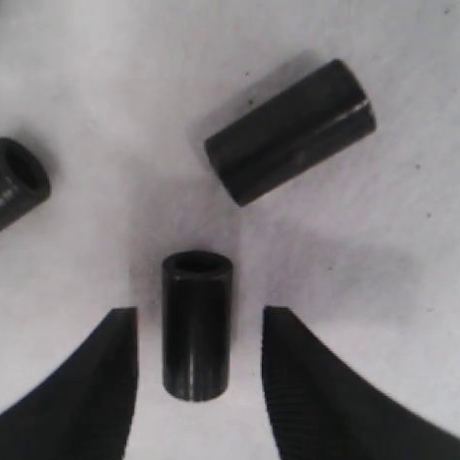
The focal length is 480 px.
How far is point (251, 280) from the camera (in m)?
0.129
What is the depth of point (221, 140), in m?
0.108
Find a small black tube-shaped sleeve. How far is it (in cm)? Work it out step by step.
Position in the image: (198, 338)
Endpoints: (197, 250), (197, 401)
Apparent span = 401 − 250 = 151 px
Actual span ≈ 3.9 cm
Distance = focal length × actual span / apparent span = 480 × 3.9 / 151 = 12.4 cm
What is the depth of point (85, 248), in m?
0.130
